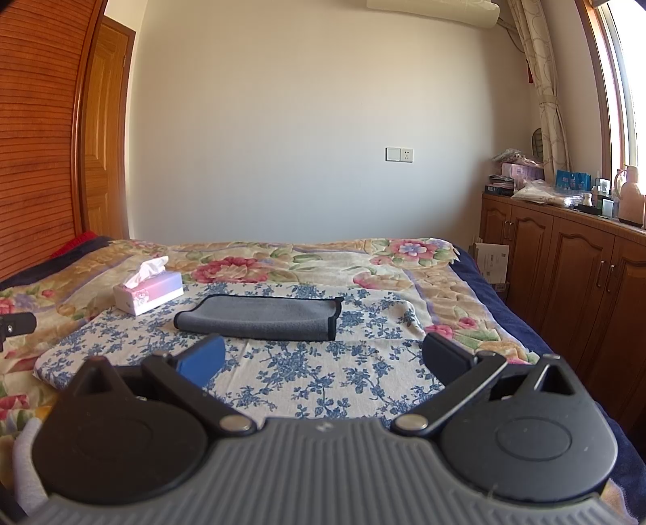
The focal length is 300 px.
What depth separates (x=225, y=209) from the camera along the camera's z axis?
168.1 cm

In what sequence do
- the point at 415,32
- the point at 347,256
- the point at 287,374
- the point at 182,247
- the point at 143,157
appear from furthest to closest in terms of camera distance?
the point at 143,157 → the point at 415,32 → the point at 182,247 → the point at 347,256 → the point at 287,374

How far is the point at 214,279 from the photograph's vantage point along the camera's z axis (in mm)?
753

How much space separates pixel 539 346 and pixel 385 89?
4.961ft

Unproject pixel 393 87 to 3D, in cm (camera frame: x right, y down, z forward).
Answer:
(38.4, -99.5, 143.8)

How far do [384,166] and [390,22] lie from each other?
36.66 inches

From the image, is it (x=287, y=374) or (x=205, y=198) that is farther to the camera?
(x=205, y=198)

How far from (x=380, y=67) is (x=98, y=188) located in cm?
178.4

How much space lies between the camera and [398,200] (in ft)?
5.329

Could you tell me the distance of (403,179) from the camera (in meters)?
1.588

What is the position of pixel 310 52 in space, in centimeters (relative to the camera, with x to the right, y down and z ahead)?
(-8.4, -121.0, 139.1)

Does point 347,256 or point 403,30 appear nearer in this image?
point 347,256

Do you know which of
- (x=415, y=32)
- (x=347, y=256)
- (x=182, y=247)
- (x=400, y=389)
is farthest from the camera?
(x=415, y=32)

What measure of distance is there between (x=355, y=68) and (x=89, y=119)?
5.163 feet

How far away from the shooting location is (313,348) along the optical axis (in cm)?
41.7

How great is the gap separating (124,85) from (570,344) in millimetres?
2726

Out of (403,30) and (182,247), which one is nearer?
(182,247)

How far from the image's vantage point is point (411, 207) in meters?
1.630

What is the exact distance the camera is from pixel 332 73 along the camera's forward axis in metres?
1.431

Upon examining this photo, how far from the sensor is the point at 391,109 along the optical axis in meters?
1.477

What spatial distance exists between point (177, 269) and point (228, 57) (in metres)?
1.382

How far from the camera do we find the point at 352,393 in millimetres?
321

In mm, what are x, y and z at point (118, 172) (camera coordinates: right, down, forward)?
(-1336, -593, 1525)
